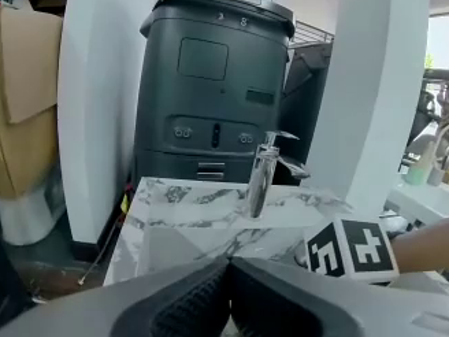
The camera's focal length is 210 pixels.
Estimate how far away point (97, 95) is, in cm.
60.8
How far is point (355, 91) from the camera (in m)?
0.540
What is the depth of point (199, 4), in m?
0.567
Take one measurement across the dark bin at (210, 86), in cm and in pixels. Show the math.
Real size: about 52.5 cm
Edges: (139, 81), (283, 89)
Apparent size = sqrt((283 - 139)^2 + (89 - 81)^2) = 144 px
